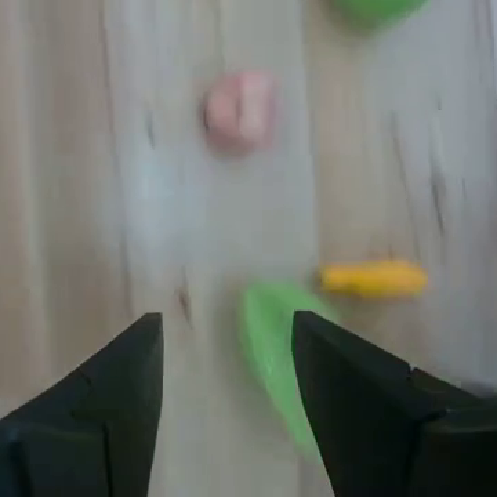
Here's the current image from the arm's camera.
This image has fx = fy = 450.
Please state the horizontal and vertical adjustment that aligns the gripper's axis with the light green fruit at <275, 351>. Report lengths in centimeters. Right 2.6 centimeters; down 4.9 centimeters
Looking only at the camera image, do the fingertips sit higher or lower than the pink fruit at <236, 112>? Lower
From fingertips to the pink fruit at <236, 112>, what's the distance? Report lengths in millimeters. Approx. 114 millimeters
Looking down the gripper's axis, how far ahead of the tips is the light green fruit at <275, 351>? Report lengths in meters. Approx. 0.065 meters
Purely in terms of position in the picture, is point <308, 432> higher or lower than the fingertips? Lower
